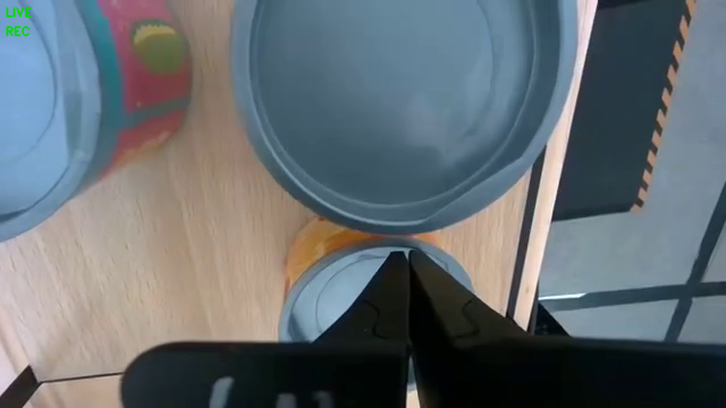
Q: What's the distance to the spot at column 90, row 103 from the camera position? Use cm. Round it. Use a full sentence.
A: Seen from the camera, the spot at column 90, row 103 lies at a depth of 6 cm.
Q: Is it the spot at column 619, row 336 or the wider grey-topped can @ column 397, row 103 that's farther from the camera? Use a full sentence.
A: From the camera's viewpoint, the farther of the spot at column 619, row 336 and the wider grey-topped can @ column 397, row 103 is the spot at column 619, row 336.
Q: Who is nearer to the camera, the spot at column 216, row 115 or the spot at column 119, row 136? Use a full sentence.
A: Of the two, the spot at column 216, row 115 and the spot at column 119, row 136, the one nearest the camera is the spot at column 119, row 136.
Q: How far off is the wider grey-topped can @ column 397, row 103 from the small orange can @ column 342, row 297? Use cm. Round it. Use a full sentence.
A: The estimated distance from the wider grey-topped can @ column 397, row 103 to the small orange can @ column 342, row 297 is 6 cm.
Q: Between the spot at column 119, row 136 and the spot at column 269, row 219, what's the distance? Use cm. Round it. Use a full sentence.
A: The spot at column 269, row 219 lies at a distance from the spot at column 119, row 136 of about 7 cm.
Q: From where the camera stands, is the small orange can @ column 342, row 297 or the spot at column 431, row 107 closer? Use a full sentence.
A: Between the spot at column 431, row 107 and the small orange can @ column 342, row 297, the nearer to the camera turns out to be the spot at column 431, row 107.
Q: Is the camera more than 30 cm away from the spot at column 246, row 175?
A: No.
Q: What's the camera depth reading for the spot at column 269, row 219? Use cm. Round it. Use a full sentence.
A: The distance from the camera to the spot at column 269, row 219 is 13 cm.
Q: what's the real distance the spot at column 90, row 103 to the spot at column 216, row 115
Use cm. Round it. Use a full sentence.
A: The straight-line distance between the spot at column 90, row 103 and the spot at column 216, row 115 is 6 cm.
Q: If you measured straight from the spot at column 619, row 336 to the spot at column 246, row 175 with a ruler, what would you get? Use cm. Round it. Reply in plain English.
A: Straight-line distance, the spot at column 619, row 336 to the spot at column 246, row 175: 188 cm.
